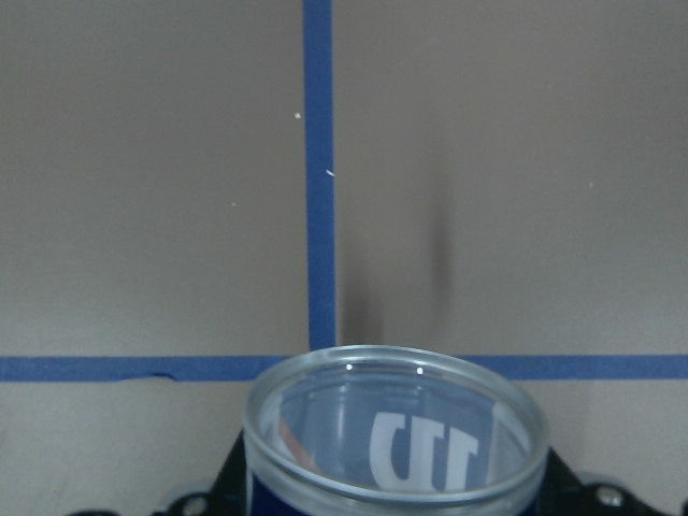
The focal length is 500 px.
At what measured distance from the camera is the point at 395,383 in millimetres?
168

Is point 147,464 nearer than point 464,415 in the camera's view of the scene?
No

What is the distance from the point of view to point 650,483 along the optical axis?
7.87 inches

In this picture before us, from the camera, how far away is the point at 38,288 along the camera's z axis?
18.2cm

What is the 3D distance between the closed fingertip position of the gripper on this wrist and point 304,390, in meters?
0.029

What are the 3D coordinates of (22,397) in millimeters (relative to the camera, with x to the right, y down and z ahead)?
(-122, 53, 188)

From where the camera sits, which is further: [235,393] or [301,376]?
[235,393]

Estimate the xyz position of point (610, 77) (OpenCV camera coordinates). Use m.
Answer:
(0.095, -0.065, 0.179)

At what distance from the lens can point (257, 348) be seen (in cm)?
18.8

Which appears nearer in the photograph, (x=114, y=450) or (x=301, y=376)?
(x=301, y=376)

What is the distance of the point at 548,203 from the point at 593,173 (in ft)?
0.064

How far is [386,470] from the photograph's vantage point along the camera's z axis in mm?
153

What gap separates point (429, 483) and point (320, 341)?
0.210 feet

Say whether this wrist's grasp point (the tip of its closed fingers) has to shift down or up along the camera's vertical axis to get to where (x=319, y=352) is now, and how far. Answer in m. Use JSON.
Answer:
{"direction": "up", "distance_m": 0.025}

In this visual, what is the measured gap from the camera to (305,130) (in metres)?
0.178

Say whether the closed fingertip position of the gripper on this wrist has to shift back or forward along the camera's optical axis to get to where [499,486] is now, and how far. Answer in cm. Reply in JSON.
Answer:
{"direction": "back", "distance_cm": 4.8}

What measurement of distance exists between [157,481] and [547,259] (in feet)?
0.564

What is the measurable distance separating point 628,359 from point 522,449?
0.066m

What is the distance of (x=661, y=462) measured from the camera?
0.199 metres

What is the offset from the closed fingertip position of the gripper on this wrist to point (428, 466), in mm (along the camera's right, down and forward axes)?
(13, 5, -9)

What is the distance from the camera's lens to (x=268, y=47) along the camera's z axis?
174 millimetres

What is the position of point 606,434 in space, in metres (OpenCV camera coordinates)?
(0.103, 0.070, 0.197)

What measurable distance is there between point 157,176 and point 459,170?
10.9cm

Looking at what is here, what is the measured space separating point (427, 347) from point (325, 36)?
0.119 m

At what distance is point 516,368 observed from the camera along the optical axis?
7.55 inches
